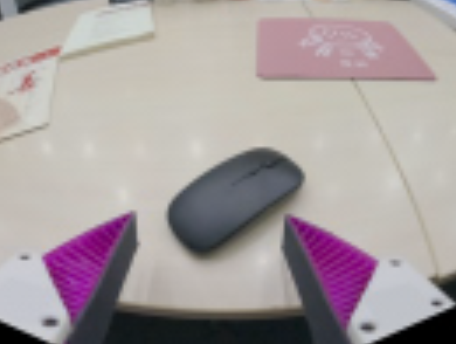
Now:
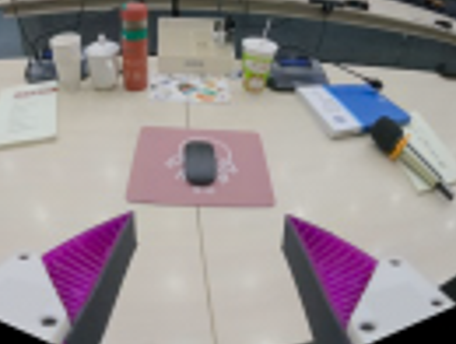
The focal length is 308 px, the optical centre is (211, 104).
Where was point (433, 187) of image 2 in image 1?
out of view
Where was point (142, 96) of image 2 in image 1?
[251, 0]
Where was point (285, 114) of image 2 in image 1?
[408, 12]
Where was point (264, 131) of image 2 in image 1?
[395, 22]
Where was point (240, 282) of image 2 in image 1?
[435, 158]
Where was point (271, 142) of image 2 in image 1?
[407, 30]
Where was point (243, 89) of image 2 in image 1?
out of view
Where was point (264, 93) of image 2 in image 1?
out of view
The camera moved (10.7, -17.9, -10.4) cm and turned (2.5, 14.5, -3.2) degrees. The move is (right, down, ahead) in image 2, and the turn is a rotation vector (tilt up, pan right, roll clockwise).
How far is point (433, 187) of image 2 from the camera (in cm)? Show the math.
In image 1: out of view, so can't triangulate
Depth ≈ 53.6 cm
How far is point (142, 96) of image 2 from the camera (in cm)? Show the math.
In image 1: (251, 0)
Lens distortion: too large to triangulate
Depth ≈ 76.9 cm
